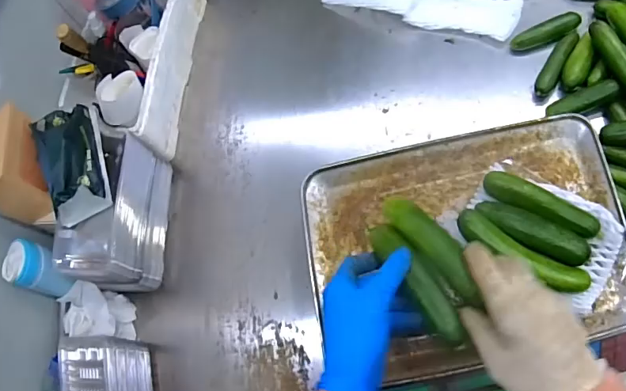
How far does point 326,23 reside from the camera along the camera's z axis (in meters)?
0.782

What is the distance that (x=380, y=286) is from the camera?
15.06 inches

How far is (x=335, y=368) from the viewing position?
0.358 m

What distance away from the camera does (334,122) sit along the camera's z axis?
27.69 inches

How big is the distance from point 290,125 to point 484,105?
285 millimetres

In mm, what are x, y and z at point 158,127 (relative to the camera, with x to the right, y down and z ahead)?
(-244, -102, 723)

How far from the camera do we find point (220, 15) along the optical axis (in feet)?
2.932

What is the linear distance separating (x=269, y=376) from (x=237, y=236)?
0.200 m

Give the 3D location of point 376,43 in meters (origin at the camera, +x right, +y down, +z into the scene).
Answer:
(0.091, -0.237, 0.732)

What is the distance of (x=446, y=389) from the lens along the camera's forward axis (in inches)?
18.76

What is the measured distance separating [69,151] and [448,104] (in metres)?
0.526

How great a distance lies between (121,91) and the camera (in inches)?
27.32

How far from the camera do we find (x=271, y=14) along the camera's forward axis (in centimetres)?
84.2

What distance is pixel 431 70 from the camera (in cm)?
68.0

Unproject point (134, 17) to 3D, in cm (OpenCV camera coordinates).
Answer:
(-31.9, -28.7, 74.5)

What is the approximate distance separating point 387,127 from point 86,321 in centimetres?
55.7
